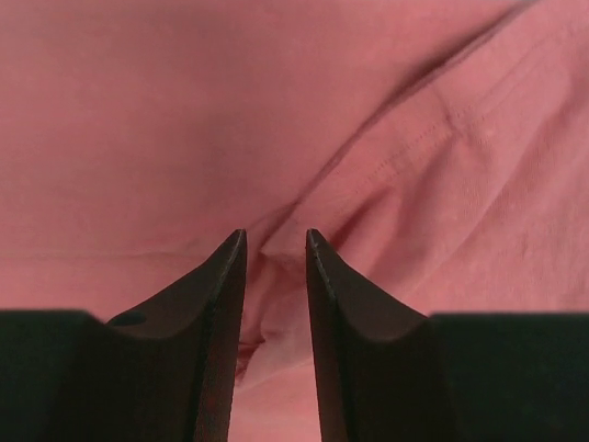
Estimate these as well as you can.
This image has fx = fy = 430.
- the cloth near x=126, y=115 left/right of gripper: Left.
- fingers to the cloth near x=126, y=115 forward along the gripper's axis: 1.6 inches.
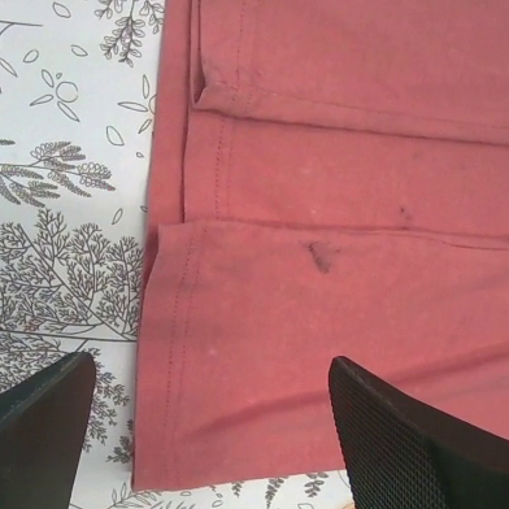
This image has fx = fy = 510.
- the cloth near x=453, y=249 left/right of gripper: Right.
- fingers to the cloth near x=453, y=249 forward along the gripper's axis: 3.5 inches.
